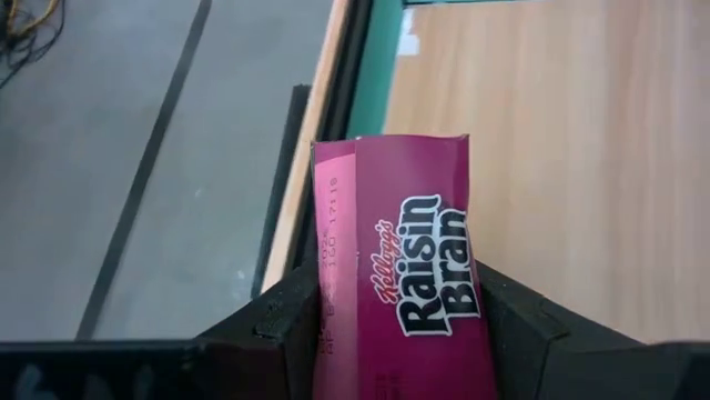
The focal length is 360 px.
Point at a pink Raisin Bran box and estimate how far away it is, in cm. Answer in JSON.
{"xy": [403, 339], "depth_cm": 7.1}
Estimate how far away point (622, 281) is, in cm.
17.5
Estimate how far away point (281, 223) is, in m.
0.28
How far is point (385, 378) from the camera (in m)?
0.07
